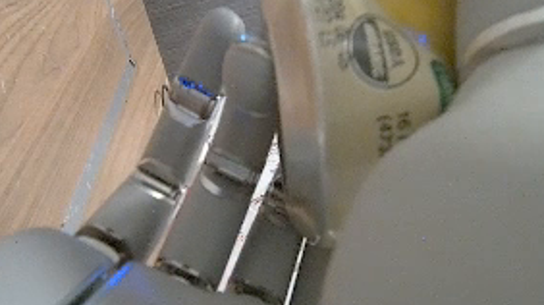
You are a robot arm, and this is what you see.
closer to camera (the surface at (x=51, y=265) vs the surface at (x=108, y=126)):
the surface at (x=51, y=265)
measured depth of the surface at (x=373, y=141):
8.8 cm
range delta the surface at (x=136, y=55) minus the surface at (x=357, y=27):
56.7 cm
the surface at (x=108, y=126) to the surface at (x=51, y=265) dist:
42.3 cm
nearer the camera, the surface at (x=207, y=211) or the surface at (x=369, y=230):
the surface at (x=369, y=230)
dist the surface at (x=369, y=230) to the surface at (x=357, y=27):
4.3 cm
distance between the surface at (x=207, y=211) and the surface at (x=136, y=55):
59.3 cm
